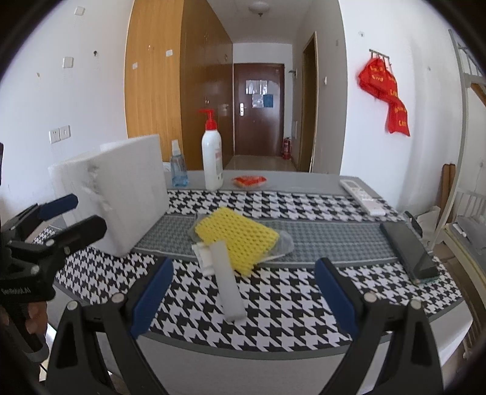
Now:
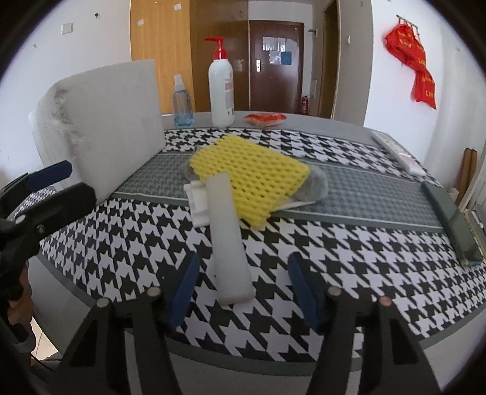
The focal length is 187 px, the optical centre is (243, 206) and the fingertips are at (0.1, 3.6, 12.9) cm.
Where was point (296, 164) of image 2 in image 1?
[270, 232]
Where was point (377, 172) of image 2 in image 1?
[339, 221]
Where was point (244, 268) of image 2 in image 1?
[239, 300]
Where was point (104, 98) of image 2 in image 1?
[124, 172]
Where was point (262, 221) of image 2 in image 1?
[248, 271]
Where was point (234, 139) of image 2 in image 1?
[226, 211]
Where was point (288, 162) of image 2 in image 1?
[264, 230]
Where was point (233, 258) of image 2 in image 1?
[232, 295]
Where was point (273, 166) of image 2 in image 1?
[254, 233]
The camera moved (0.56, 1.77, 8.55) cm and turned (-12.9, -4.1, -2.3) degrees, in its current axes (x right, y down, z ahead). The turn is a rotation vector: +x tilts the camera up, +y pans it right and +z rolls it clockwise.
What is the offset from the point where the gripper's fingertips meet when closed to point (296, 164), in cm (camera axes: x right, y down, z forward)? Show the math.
In image 1: (270, 232)
Lens distortion: too large to triangulate
Depth by eye ≈ 15.5 cm
Right of the camera ≈ 4.7 cm
Down from the camera ≈ -3.7 cm
From the fingertips = (right, down, depth) - fingertips = (4.7, -3.7, 15.5) - (0.1, 3.6, 12.9) = (4.6, -7.3, 2.6) cm
Between the fingers? no
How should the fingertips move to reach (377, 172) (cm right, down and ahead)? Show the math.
In image 1: (339, 221)
Lens distortion: too large to triangulate
Depth by eye ≈ 22.9 cm
Right of the camera ≈ 20.5 cm
Down from the camera ≈ -5.3 cm
From the fingertips = (right, down, depth) - fingertips = (20.5, -5.3, 22.9) - (0.1, 3.6, 12.9) = (20.4, -8.9, 10.0) cm
Between the fingers? no
